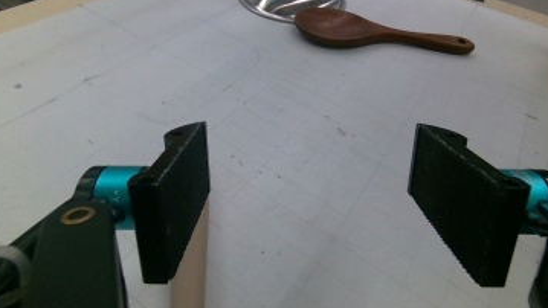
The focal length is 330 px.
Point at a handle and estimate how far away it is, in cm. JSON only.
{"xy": [454, 44], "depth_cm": 38.5}
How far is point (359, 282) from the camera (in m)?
0.20
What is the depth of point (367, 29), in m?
0.39
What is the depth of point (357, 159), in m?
0.27
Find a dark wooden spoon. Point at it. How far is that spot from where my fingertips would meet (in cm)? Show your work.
Where the fingertips would meet: at (306, 151), depth ≈ 11.4 cm
Dark wooden spoon: at (335, 28), depth ≈ 38.3 cm
Ahead = object depth - fingertip depth = 38.3 - 11.4 = 26.9 cm
Right of the fingertips ≈ 5.7 cm
Down from the fingertips ≈ -12.5 cm
Distance = √(ahead² + right² + down²) = √(26.9² + 5.7² + (-12.5)²) = 30.2 cm
